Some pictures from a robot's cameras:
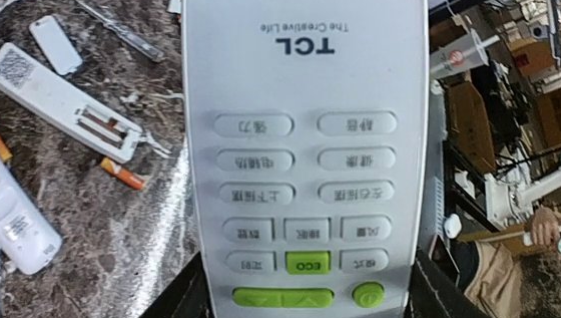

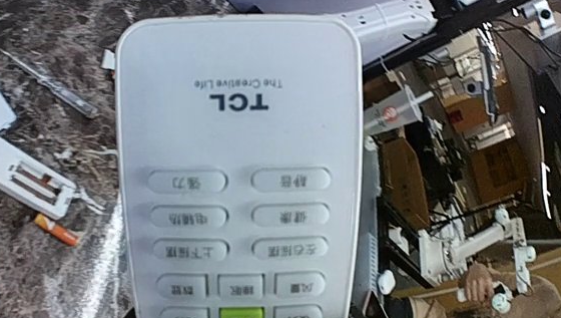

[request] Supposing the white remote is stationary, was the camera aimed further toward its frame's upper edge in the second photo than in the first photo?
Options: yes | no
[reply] yes
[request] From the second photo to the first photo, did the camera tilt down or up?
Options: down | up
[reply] down
